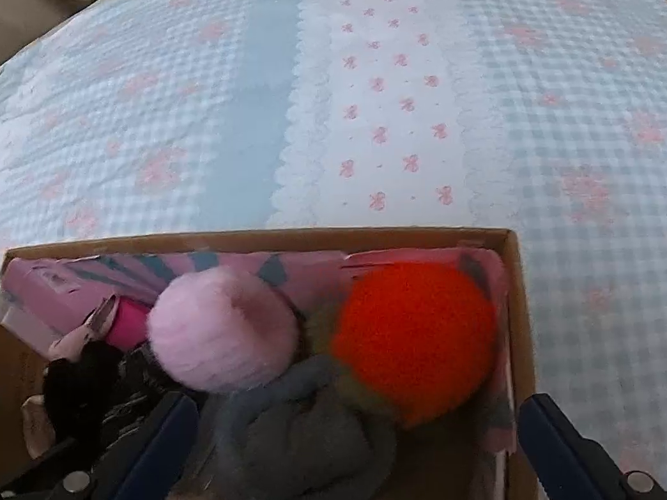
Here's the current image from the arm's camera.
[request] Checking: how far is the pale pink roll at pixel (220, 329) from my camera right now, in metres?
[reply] Somewhere near 0.157m.
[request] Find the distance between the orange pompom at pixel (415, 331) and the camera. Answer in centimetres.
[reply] Maybe 15.6cm.
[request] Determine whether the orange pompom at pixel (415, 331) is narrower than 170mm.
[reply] Yes.
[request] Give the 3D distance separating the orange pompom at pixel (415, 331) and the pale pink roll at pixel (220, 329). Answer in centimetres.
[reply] My estimate is 8.1cm.
